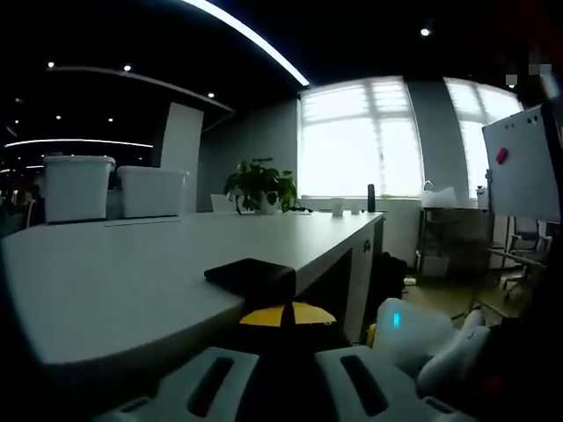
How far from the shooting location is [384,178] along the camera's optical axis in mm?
2049

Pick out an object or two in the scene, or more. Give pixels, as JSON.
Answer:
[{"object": "worktop", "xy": [132, 290]}]

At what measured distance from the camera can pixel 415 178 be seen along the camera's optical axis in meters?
1.840

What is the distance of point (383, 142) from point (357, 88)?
0.975m

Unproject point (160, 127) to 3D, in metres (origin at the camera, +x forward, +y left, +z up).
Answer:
(2.460, 2.254, 1.541)

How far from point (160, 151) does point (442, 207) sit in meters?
3.728

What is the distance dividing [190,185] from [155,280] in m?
3.171

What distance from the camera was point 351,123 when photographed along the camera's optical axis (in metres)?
2.243

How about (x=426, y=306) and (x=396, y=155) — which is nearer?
(x=426, y=306)

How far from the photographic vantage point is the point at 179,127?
99.08 inches

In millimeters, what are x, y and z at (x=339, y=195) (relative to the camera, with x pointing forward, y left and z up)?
(2369, -689, 239)

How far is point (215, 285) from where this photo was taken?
4.68 inches

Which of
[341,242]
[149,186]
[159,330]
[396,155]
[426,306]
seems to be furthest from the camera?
[396,155]

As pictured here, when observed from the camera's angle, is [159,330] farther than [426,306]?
No

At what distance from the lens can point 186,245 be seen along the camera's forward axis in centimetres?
23.7

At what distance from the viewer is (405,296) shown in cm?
129.0

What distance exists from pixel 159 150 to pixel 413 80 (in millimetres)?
4072

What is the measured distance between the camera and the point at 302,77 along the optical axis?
2061mm
